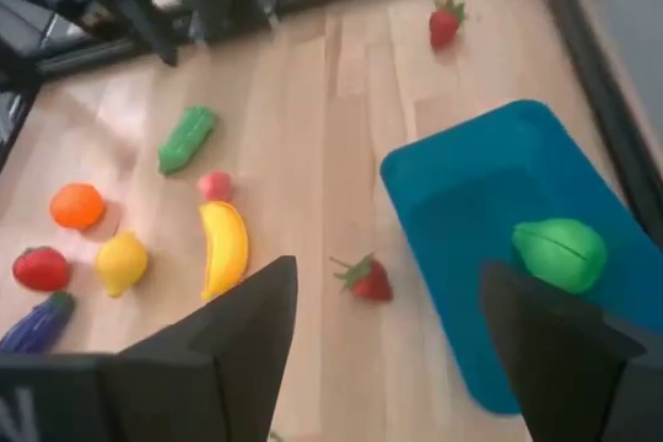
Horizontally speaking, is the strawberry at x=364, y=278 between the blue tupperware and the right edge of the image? no
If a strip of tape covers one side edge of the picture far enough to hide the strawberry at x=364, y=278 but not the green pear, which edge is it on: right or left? left
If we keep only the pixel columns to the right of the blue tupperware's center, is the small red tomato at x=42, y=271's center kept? no
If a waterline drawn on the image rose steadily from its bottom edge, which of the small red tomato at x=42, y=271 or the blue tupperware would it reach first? the small red tomato
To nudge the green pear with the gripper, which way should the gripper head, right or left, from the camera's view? right
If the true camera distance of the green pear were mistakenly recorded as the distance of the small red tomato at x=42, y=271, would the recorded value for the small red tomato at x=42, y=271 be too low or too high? too low
